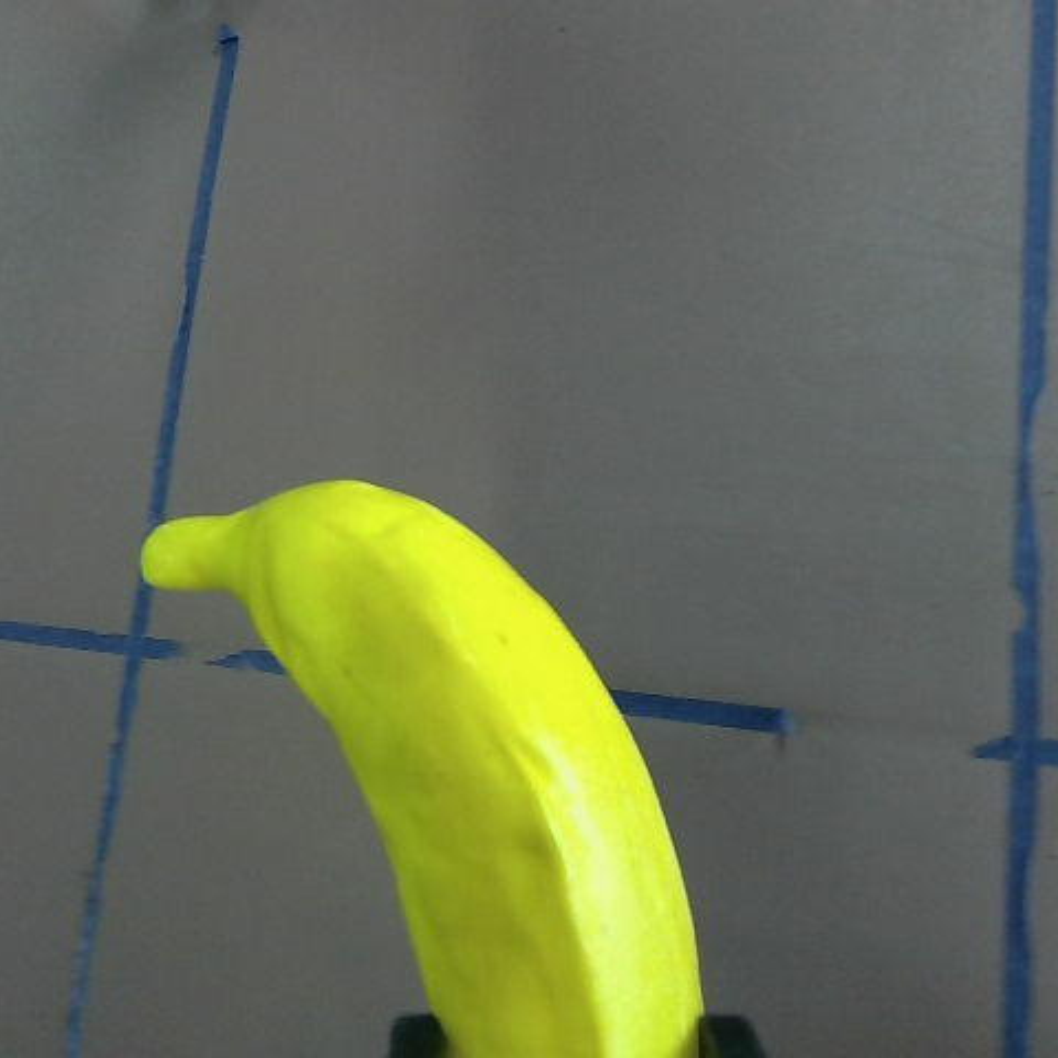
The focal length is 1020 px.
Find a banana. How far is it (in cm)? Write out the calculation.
Pixel: (488, 748)
Edges: (378, 822), (601, 680)
Size in pixels = √((601 − 378)² + (822 − 680)²) = 264 px
Physical size ≈ 3.7 cm
Distance = focal length × physical size / size in pixels = 1020 × 3.7 / 264 = 14.3 cm
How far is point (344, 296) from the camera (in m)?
0.508
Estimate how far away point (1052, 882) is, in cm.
37.7
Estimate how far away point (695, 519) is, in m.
0.439
